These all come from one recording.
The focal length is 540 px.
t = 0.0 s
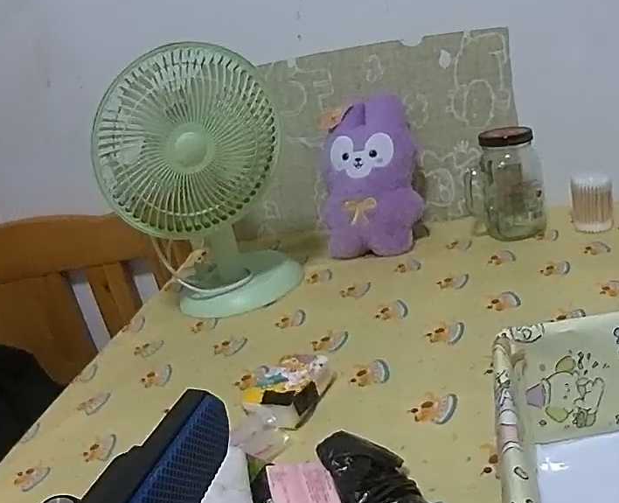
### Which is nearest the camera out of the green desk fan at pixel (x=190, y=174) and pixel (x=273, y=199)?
The green desk fan at pixel (x=190, y=174)

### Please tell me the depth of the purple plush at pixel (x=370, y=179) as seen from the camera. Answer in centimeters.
69.8 centimeters

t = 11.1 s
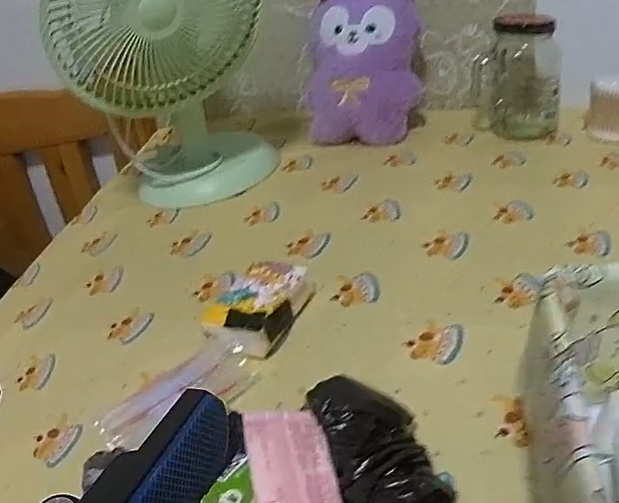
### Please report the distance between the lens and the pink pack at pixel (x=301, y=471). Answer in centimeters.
23.9 centimeters

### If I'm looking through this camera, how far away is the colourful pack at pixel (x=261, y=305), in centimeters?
35.7 centimeters

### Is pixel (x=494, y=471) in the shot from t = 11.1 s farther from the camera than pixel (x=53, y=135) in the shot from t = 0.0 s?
No

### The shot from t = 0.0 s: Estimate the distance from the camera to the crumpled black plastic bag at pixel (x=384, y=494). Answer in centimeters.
28.5 centimeters

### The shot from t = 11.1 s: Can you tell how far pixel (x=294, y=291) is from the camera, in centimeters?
37.1 centimeters

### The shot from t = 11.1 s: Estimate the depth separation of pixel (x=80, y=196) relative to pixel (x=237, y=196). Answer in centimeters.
29.6 centimeters

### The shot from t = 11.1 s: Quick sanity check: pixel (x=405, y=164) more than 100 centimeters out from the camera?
No

